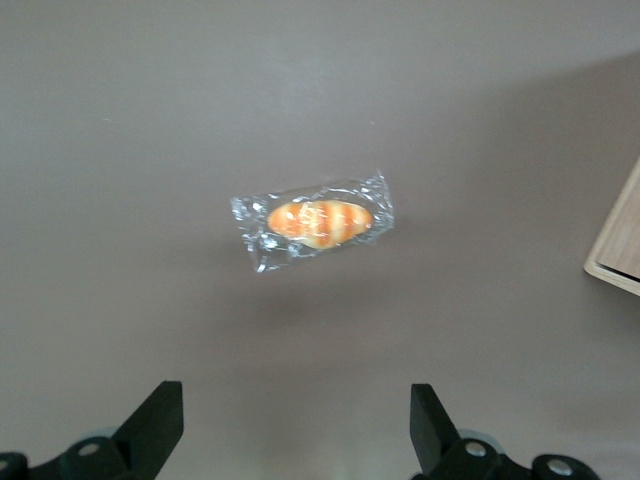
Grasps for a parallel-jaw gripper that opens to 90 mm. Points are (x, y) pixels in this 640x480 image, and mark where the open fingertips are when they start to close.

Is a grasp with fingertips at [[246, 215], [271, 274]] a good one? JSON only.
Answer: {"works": false, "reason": "misses"}

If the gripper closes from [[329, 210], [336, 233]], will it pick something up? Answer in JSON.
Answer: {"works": false, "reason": "too_narrow"}

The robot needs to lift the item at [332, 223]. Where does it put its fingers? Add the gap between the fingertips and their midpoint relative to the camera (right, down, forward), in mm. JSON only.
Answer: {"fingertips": [[313, 191], [334, 251]], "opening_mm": 85, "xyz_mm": [2, -30, 510]}

